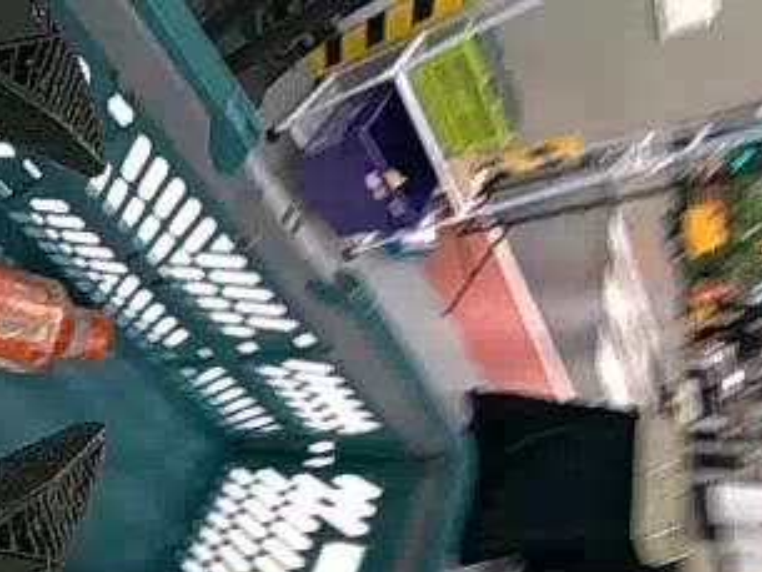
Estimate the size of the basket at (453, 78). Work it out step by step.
Real size ≈ 30.7 cm
Opposite edges: (442, 53), (482, 148)
Apparent size = √((482 − 442)² + (148 − 53)²) = 103 px
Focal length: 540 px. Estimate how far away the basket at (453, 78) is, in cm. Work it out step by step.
Depth = focal length × real size / apparent size = 540 × 30.7 / 103 = 161.0 cm
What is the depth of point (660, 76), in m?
1.618
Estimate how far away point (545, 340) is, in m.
3.751
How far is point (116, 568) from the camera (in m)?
0.428
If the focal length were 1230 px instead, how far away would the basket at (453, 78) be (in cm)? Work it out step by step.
Depth = focal length × real size / apparent size = 1230 × 30.7 / 103 = 366.6 cm
